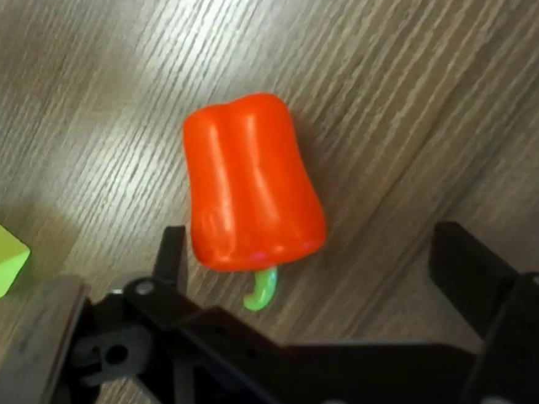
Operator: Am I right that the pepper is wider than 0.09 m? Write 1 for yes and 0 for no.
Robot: 0
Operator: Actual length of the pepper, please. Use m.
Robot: Around 0.067 m, longest side.
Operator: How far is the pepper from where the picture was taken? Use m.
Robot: I'd say 0.148 m.
